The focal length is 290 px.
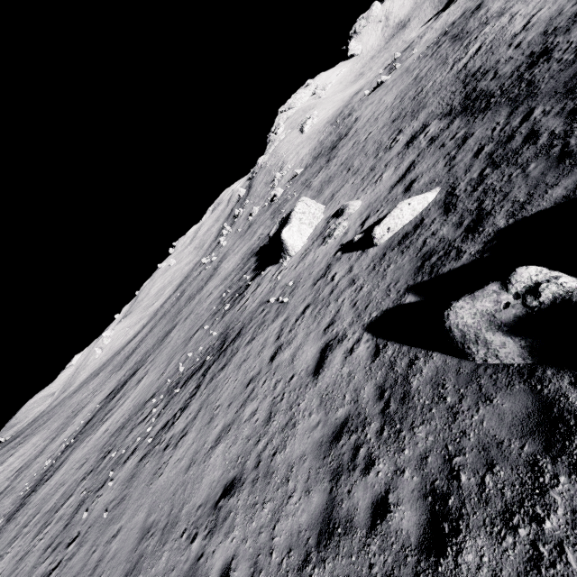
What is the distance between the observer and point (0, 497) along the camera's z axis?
116 feet

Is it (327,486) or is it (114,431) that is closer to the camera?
(327,486)

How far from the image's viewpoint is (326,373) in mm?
8664

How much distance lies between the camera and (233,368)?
13992mm

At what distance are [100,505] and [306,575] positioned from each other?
45.7 ft

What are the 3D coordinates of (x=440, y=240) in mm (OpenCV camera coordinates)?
(4788, -1520, 9094)

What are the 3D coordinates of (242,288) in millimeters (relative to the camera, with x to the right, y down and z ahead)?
(-3921, 39, 24844)

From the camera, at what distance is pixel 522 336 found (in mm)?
4914

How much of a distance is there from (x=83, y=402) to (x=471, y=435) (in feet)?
189

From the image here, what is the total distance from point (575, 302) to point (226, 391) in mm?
11793

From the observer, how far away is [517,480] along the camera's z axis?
3844mm

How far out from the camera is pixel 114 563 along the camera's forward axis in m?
9.70

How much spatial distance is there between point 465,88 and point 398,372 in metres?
21.1

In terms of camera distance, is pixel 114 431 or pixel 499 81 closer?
pixel 499 81

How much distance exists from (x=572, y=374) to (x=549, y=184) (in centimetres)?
544

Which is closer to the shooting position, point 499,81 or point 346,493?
point 346,493

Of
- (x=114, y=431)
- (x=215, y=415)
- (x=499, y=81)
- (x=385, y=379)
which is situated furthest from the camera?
(x=114, y=431)

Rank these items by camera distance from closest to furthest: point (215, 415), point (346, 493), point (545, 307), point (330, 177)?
point (545, 307)
point (346, 493)
point (215, 415)
point (330, 177)

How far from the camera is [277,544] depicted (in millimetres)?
5898

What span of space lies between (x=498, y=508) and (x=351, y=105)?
263ft

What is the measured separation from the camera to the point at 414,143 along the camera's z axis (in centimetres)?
1852

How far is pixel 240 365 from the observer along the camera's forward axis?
44.9ft

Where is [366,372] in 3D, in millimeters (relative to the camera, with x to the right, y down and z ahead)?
(2026, 2190, 7496)
